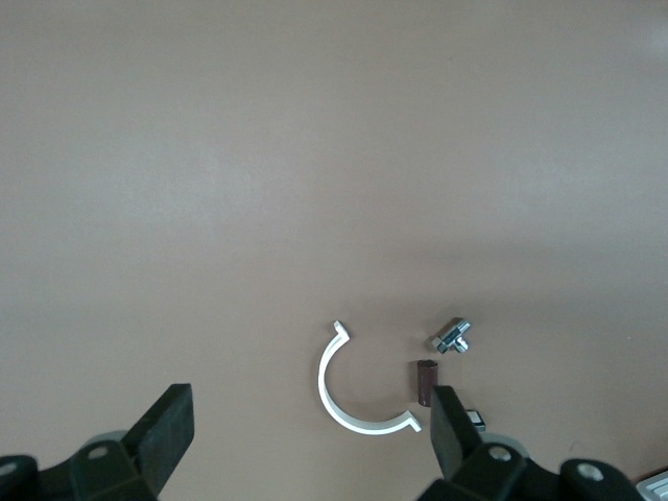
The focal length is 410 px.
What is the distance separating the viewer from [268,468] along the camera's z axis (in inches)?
24.15

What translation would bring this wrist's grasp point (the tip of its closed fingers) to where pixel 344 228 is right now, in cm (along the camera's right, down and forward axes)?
(2.1, -10.1, 41.5)

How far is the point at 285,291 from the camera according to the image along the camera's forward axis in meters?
0.587

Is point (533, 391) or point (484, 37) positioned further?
point (533, 391)

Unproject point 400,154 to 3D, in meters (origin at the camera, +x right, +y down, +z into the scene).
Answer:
(0.089, -0.141, 0.570)

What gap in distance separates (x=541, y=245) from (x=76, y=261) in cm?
67.3

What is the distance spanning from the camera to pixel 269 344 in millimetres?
595

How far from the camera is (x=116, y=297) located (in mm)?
585

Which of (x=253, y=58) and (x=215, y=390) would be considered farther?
(x=215, y=390)

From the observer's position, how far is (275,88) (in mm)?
559

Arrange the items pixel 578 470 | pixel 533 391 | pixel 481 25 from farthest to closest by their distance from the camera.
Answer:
pixel 533 391 → pixel 481 25 → pixel 578 470

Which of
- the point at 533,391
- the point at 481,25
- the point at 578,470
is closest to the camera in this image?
the point at 578,470

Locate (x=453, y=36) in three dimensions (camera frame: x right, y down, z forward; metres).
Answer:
(0.160, -0.303, 0.555)

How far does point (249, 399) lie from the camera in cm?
60.3

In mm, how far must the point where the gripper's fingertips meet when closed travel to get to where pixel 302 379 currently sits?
455

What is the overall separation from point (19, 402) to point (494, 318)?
71.6 cm

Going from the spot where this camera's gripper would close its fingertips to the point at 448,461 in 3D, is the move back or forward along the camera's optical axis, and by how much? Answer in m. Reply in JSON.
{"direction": "back", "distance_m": 0.034}

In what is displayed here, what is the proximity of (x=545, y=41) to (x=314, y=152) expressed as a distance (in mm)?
356

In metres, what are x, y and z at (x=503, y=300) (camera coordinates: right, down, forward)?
(0.244, 0.066, 0.592)

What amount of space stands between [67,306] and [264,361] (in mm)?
299

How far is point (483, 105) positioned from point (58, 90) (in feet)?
1.942

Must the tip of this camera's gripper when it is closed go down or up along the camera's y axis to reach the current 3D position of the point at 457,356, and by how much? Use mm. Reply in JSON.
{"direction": "down", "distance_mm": 88}

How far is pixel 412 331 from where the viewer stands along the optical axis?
59.5 centimetres

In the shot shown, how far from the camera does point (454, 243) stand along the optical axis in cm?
58.3

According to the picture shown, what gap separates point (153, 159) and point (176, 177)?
1.62 inches

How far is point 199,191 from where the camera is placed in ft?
1.875

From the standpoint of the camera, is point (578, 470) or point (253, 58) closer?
point (578, 470)
